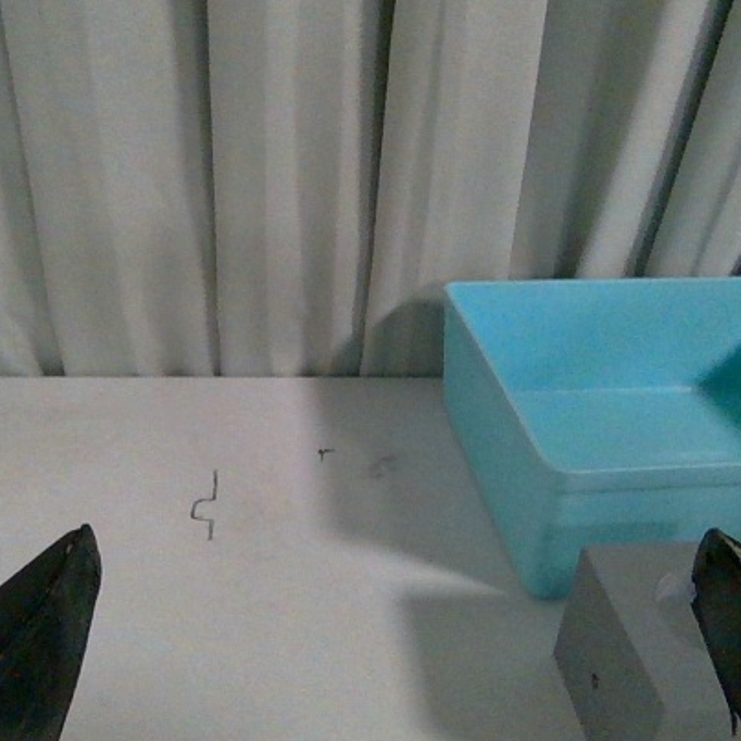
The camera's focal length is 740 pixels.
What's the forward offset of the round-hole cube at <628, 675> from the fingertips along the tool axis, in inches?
5.0 in
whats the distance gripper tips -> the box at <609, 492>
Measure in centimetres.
30.8 cm
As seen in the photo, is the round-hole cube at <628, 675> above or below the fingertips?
below
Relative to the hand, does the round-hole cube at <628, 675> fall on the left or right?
right
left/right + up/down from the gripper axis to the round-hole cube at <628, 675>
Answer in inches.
right: 4.9 in, then down: 7.6 in
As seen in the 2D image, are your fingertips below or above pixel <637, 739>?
above
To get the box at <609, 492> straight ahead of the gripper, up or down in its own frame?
down
